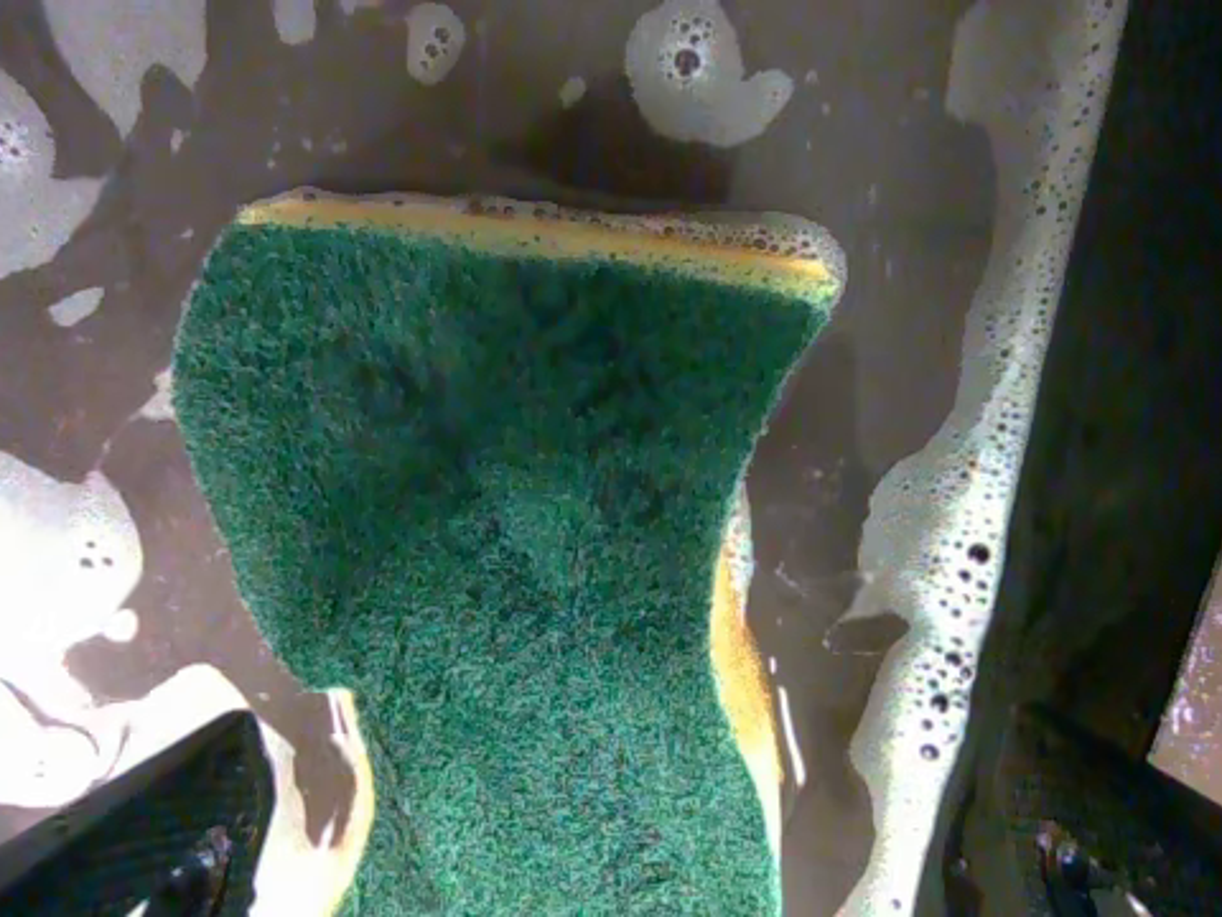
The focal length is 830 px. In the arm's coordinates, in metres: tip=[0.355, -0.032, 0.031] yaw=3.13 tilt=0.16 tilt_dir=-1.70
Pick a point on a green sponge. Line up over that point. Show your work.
Green sponge: at (490, 538)
Going straight down, the gripper lands at: (633, 718)
Error right in the image ≈ -0.016 m
Error up in the image ≈ 0.024 m
Image right, in the arm's axes = (cos(yaw), sin(yaw)) = (cos(3.13), sin(3.13)) = (-1.000, 0.012)
Image up, in the arm's axes = (-sin(yaw), cos(yaw)) = (-0.012, -1.000)
Move = error right × image right + error up × image up = -0.016 × (-1.000, 0.012) + 0.024 × (-0.012, -1.000) = (0.016, -0.024) m
Target = tip + move = (0.355, -0.032) + (0.016, -0.024) = (0.371, -0.056) m
Length of the move = √(0.016² + (-0.024)²) = 0.029 m
Lined up before moving (within 0.02 m)? 0.029 ≥ 0.02, so no
